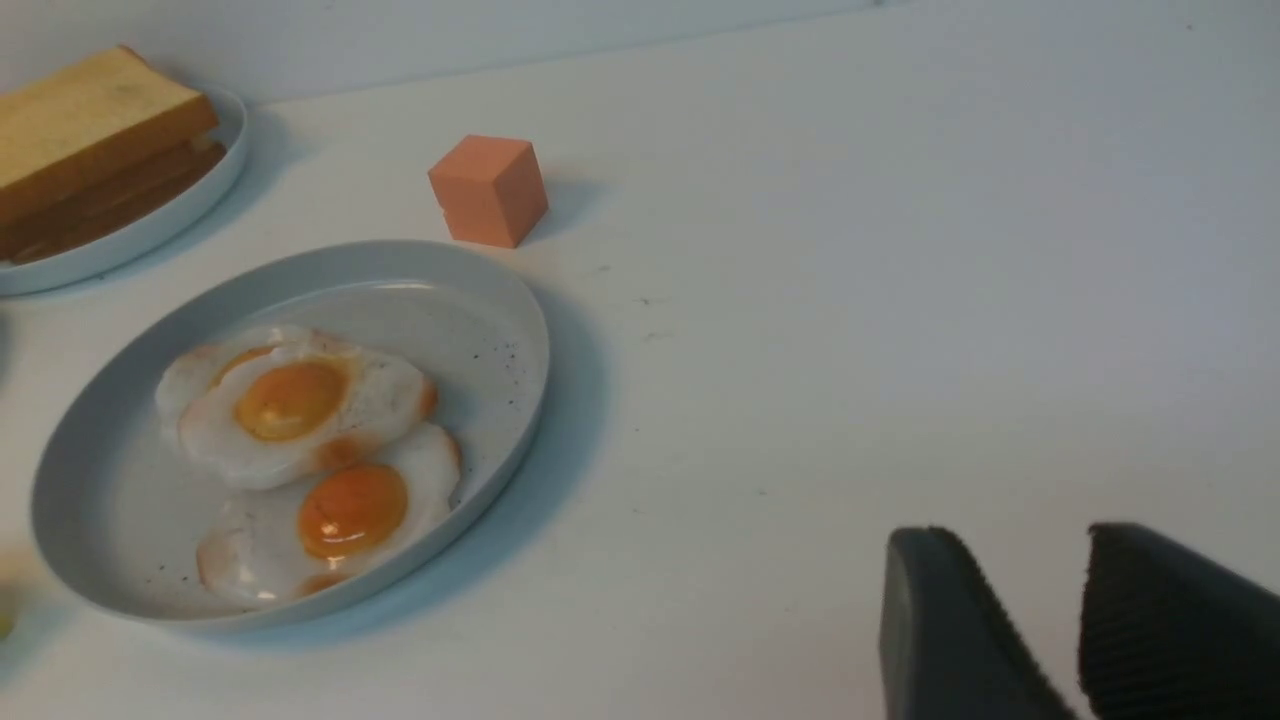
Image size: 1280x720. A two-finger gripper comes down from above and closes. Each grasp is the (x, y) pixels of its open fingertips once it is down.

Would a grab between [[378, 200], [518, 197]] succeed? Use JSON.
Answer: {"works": false, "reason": "finger_hits_object"}

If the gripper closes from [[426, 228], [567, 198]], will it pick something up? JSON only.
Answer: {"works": true}

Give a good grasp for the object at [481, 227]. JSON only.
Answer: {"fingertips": [[429, 205], [574, 203]]}

